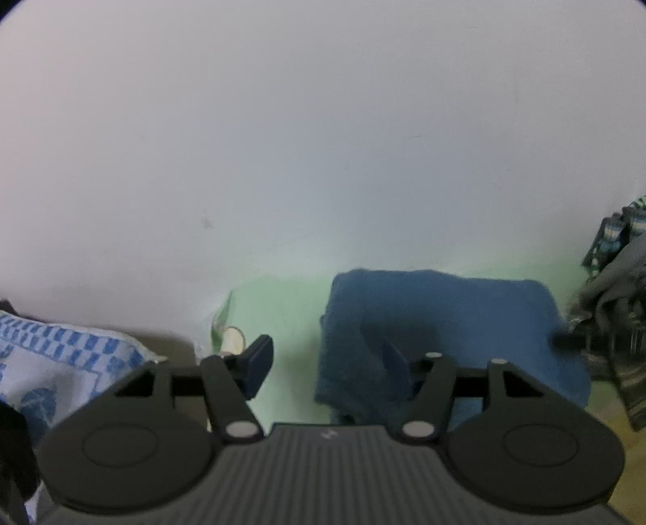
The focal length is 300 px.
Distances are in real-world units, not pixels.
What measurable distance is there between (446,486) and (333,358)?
0.140m

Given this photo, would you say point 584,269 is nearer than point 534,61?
No

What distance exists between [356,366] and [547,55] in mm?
331

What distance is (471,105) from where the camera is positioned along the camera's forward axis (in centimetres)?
22.3

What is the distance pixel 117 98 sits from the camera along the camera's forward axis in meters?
0.183

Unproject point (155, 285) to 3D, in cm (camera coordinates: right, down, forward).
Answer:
(-21.3, 1.9, 32.1)

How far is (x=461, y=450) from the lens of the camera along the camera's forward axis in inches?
1.97

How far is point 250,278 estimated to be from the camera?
32.9 cm

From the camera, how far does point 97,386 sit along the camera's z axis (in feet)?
0.721

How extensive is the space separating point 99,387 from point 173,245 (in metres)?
0.173

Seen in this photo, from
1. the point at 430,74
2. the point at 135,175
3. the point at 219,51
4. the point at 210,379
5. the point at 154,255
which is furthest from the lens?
the point at 154,255

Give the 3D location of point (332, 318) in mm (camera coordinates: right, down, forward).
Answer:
(0, 33, 203)

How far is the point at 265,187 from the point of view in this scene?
0.264 metres

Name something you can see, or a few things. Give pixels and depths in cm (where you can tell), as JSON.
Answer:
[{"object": "folded blue cloth", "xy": [464, 319], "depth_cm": 21.4}, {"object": "blue-and-white checked cloth", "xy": [60, 363]}, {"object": "pale green mat", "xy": [282, 311], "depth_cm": 29.8}]

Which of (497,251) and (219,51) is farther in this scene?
(497,251)

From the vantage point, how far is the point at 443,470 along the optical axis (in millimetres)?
45

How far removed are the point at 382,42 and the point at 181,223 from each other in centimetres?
24.9

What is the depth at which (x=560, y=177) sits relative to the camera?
0.894 ft
